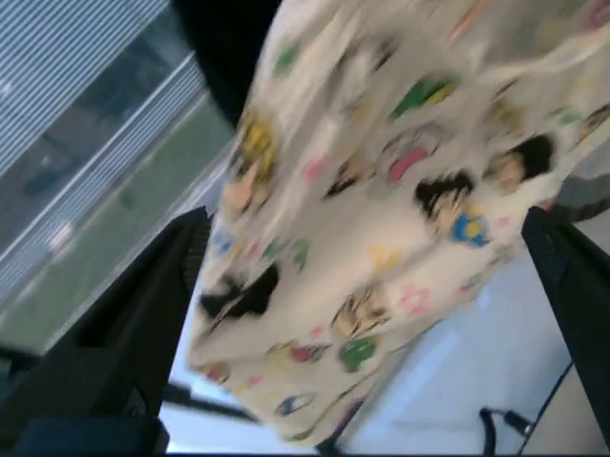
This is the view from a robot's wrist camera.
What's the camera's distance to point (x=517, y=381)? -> approx. 925 millimeters
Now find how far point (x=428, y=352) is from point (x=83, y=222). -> approx. 1119 millimeters
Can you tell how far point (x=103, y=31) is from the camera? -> approx. 1122 millimeters
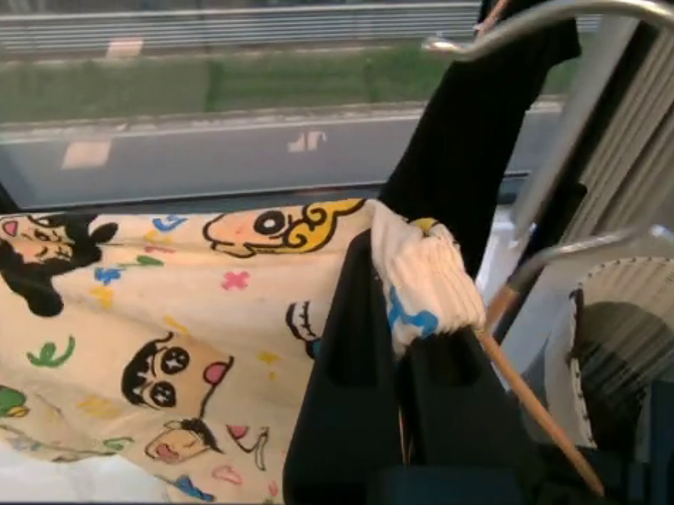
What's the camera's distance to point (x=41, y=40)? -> approx. 1198 millimeters
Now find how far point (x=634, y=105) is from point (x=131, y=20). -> approx. 1310 millimeters
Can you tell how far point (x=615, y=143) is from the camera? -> approx. 1255 millimeters
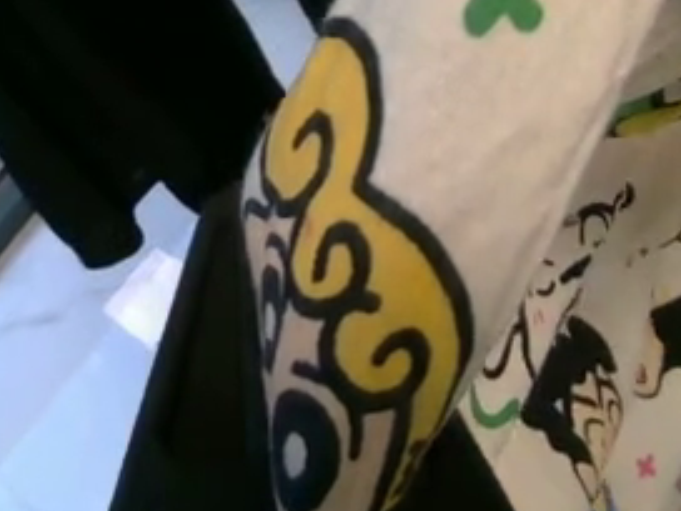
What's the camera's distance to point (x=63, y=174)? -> approx. 522 millimeters
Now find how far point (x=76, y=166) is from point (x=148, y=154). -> approx. 60 millimeters
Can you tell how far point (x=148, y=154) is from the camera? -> approx. 572 millimeters
